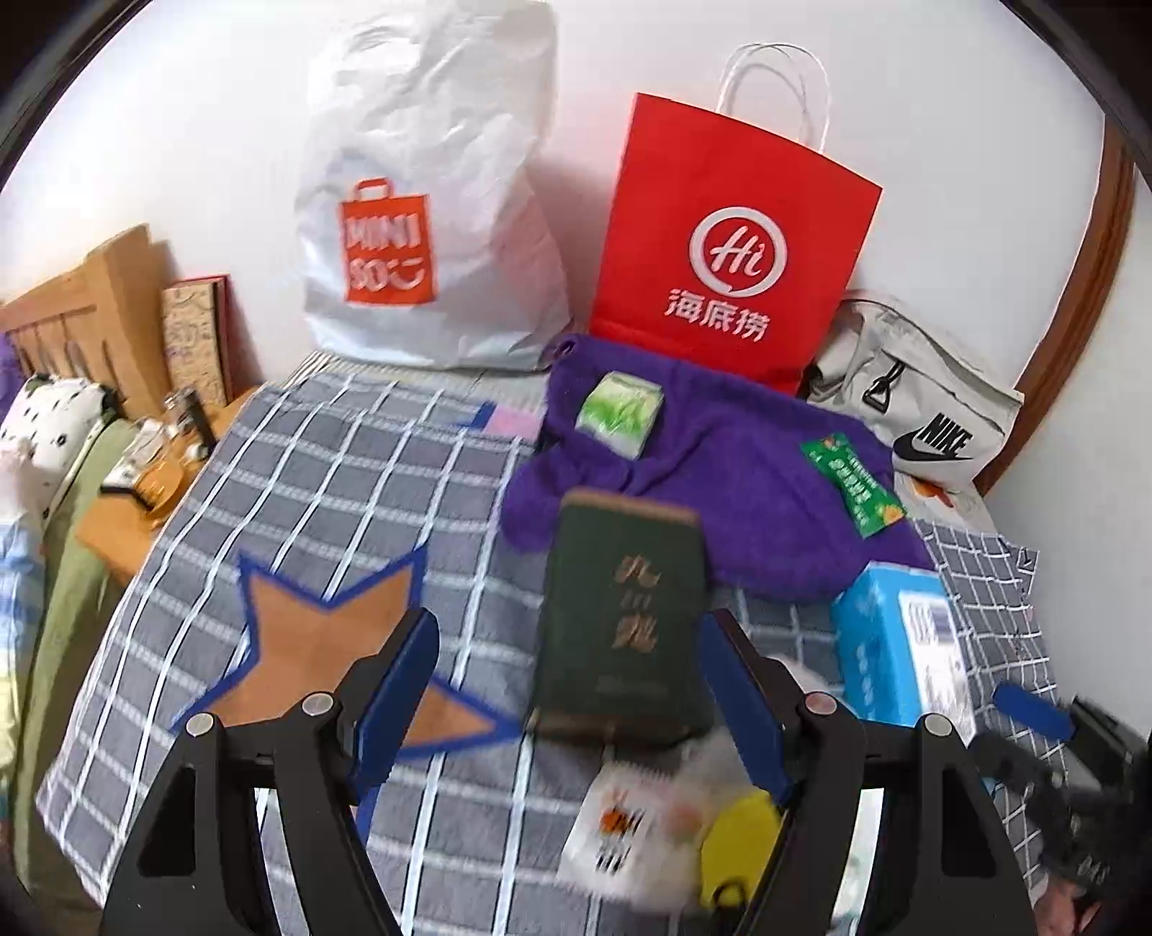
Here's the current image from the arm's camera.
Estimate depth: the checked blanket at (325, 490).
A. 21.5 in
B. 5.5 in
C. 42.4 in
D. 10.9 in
D.
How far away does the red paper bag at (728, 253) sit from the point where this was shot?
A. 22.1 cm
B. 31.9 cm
B.
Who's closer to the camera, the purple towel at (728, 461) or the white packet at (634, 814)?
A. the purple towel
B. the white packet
B.
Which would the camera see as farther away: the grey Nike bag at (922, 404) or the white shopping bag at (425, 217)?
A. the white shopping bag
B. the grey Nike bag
B.
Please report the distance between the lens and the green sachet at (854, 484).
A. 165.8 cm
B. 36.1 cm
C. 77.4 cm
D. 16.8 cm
B.
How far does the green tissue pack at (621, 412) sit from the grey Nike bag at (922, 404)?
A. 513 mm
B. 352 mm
B.
